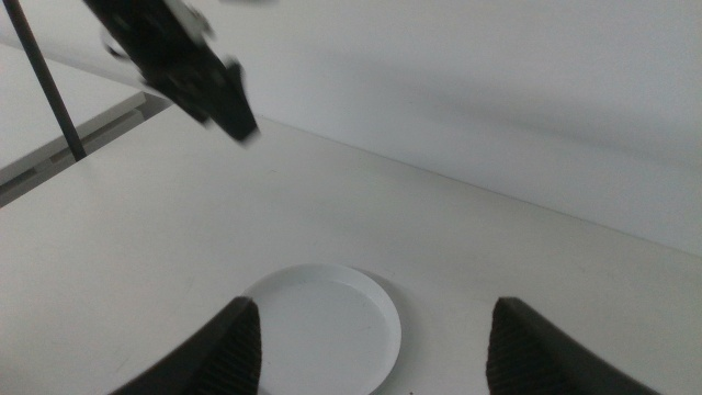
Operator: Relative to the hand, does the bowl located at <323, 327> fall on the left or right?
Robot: left
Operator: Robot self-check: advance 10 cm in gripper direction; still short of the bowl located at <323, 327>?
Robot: yep
